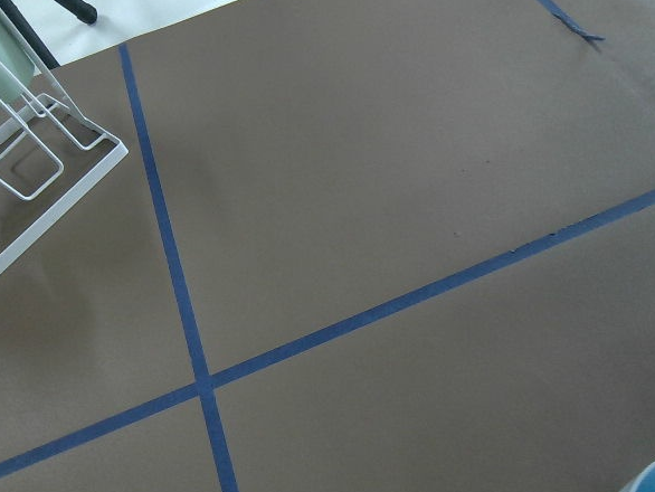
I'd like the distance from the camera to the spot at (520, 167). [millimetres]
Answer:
403 millimetres
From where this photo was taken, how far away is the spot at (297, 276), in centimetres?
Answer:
38.5 centimetres
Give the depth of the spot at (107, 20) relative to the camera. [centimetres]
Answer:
75.8 centimetres
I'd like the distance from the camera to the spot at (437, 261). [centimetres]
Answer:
37.4 centimetres
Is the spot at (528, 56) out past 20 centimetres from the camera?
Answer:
yes
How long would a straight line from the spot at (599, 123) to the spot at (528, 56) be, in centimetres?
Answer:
9.3 centimetres
